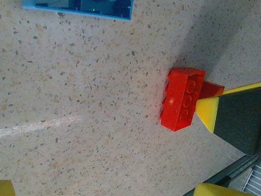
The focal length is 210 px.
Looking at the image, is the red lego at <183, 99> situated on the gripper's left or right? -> Right.
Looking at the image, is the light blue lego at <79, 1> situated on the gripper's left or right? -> Left.
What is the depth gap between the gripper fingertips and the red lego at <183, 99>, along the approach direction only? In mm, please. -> Approx. 128 millimetres.
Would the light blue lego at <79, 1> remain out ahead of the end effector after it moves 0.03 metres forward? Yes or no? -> Yes.
